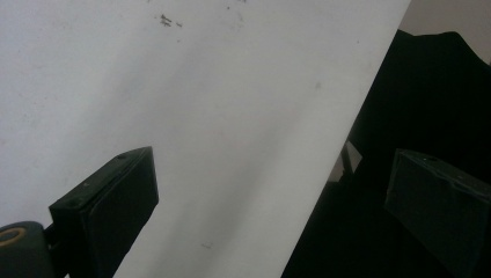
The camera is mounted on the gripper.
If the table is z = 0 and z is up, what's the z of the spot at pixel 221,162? It's 0 millimetres up.
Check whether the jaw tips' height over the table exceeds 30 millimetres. yes
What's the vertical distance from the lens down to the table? The camera is at 186 millimetres.
